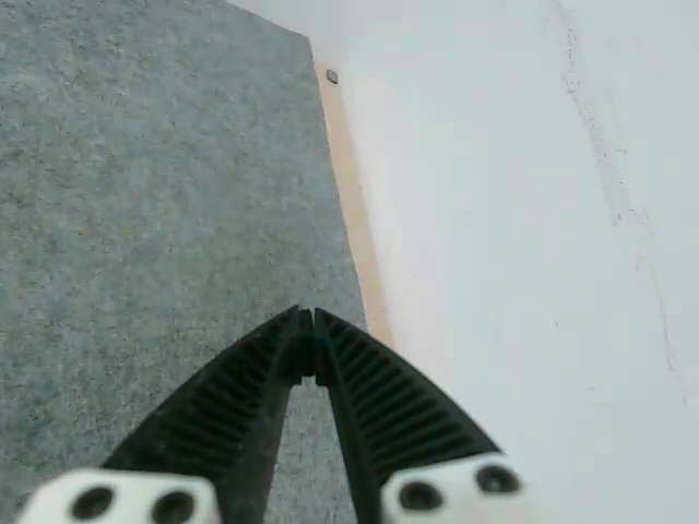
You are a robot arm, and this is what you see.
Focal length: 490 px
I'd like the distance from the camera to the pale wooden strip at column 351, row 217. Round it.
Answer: around 0.47 m
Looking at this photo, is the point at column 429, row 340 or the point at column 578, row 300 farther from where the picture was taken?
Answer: the point at column 429, row 340
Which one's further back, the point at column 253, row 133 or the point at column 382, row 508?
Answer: the point at column 253, row 133
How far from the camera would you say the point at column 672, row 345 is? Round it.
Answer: around 0.30 m
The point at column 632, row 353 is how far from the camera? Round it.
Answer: around 0.32 m
